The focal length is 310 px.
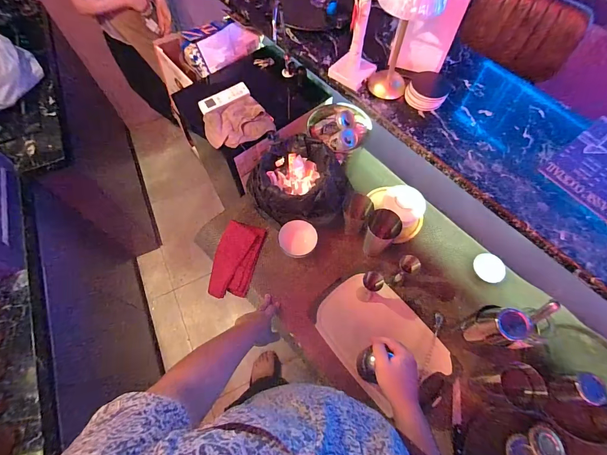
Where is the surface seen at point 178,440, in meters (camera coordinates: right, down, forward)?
(-0.106, 0.181, 0.268)

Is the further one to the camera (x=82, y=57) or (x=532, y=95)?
(x=82, y=57)

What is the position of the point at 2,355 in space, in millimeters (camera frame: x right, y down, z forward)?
(-799, 340, 845)

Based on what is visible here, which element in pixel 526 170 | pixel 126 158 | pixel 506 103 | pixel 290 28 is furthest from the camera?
pixel 126 158

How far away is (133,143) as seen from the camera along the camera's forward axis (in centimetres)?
219.9

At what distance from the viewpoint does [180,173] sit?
84.05 inches

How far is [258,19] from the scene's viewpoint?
1062 millimetres

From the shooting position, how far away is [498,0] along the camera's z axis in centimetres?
117.1

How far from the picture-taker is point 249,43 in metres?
1.089

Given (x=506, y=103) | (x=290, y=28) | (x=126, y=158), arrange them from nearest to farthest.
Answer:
(x=506, y=103)
(x=290, y=28)
(x=126, y=158)

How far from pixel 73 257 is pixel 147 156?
1.204m

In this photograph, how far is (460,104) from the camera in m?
0.858

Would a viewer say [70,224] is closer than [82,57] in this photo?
Yes

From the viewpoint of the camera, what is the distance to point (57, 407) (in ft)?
2.751

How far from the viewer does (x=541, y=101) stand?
0.873 metres

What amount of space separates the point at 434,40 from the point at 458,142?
278 millimetres

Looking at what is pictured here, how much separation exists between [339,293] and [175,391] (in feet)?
1.711

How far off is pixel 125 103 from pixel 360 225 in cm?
190.6

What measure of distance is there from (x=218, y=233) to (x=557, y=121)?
3.415ft

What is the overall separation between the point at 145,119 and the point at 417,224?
190.8cm

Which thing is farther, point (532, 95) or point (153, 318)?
point (153, 318)

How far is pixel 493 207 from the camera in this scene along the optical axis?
73.6 cm

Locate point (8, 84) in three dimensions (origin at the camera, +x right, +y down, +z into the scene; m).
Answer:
(-1.060, -0.513, 1.139)
